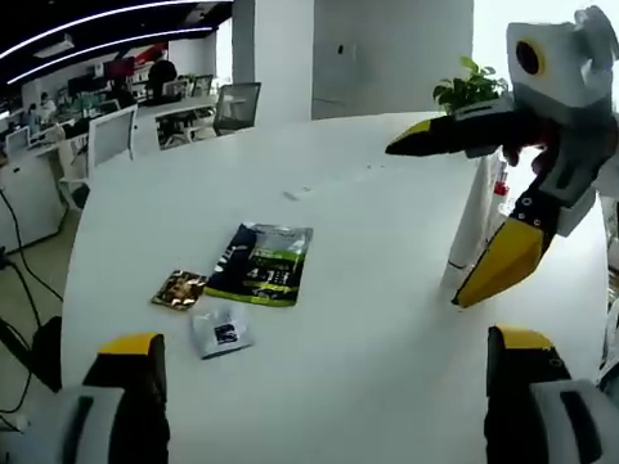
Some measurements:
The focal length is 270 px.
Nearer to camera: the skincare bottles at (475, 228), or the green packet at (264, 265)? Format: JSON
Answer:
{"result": "skincare bottles"}
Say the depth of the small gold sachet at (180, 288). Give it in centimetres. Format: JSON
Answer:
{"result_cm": 31}
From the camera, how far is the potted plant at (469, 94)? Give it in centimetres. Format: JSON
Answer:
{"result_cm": 83}
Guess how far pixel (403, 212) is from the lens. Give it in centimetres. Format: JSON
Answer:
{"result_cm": 46}
